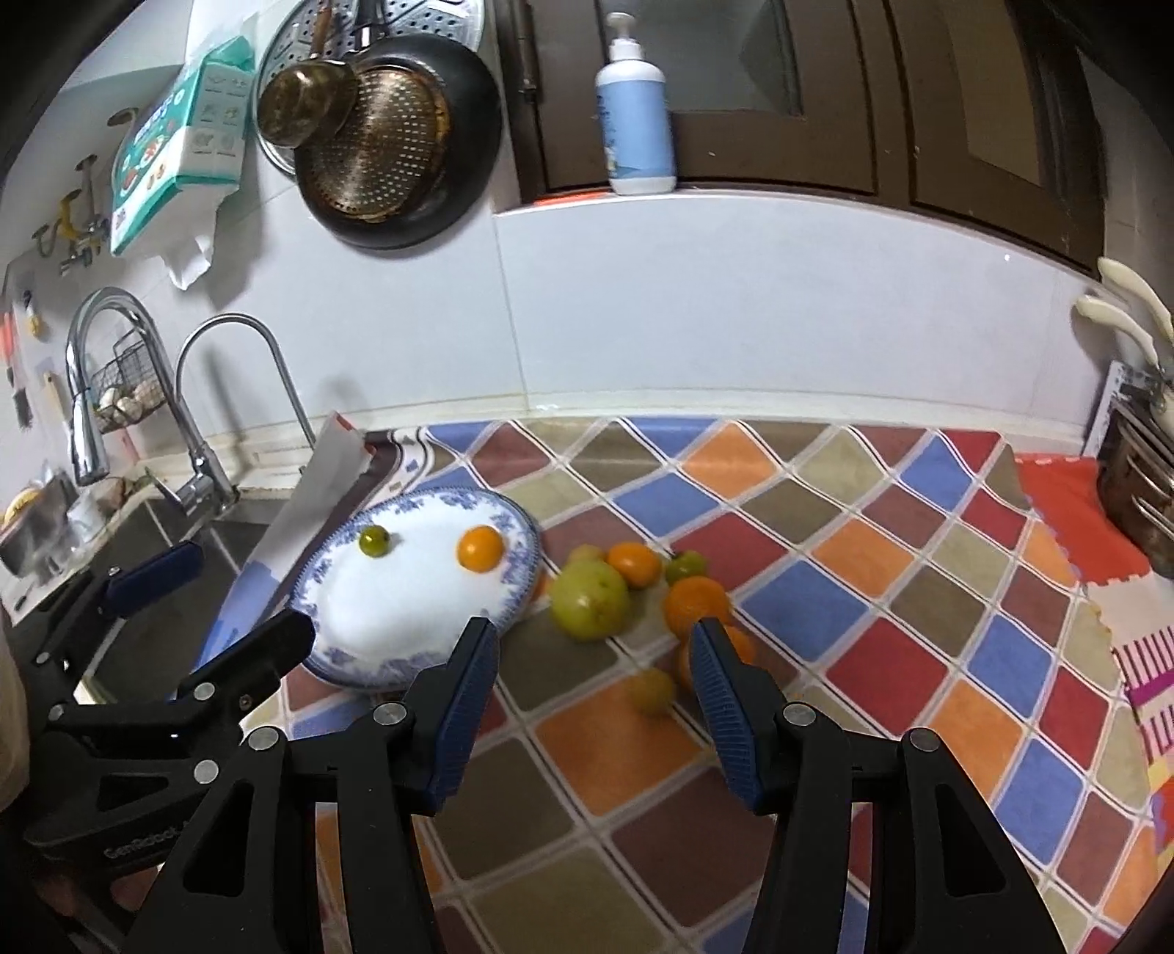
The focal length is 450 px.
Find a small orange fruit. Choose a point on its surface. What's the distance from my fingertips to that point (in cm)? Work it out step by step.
Where the fingertips would meet: pixel (596, 629), depth ≈ 12.9 cm
Small orange fruit: pixel (478, 551), depth ≈ 32.7 cm
Forward = object depth - fingertip depth = 32.7 - 12.9 = 19.8 cm
Right of the fingertips ≈ -8.5 cm
Down from the fingertips ≈ -0.2 cm
Distance = √(forward² + right² + down²) = √(19.8² + (-8.5)² + (-0.2)²) = 21.5 cm
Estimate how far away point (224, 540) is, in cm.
46.6
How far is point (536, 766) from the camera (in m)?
0.216
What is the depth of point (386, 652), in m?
0.279
